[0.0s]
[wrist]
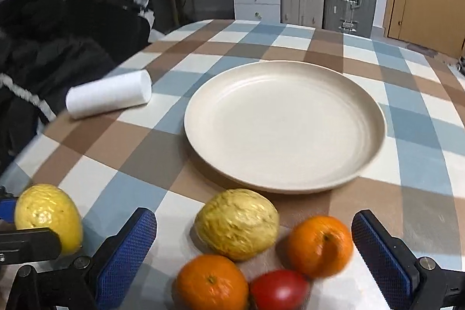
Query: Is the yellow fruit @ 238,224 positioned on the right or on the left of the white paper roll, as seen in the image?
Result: right
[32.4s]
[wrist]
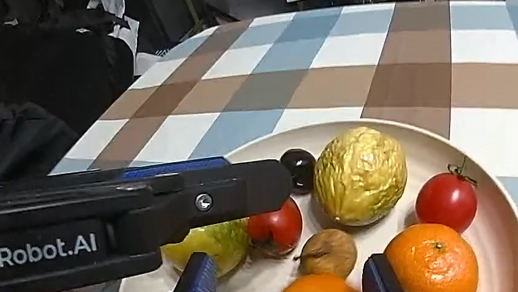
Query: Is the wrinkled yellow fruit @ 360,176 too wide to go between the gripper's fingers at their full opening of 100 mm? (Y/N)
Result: N
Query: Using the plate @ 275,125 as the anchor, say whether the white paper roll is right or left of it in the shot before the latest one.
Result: left
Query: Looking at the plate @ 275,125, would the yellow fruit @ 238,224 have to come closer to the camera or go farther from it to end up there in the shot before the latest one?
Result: farther
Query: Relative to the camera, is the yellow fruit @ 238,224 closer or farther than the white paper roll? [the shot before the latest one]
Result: closer
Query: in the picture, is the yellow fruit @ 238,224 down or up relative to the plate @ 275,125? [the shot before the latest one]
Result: down
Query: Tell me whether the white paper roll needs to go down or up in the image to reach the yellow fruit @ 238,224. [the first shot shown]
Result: down
